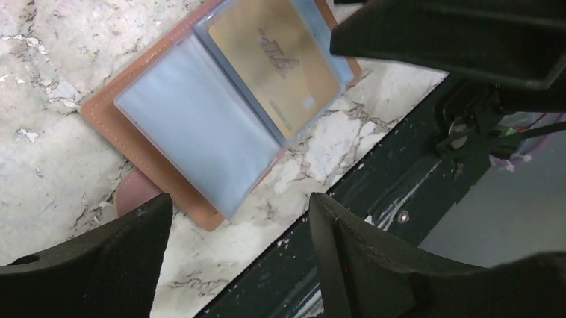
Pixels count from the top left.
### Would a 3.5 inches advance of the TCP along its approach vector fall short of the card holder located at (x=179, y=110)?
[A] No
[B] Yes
[A]

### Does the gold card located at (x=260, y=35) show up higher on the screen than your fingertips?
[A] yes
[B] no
[A]

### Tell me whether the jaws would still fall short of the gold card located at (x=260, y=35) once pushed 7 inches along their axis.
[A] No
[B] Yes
[A]

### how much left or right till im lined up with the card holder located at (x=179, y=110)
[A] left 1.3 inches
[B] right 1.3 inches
[A]

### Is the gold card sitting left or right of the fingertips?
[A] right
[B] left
[A]

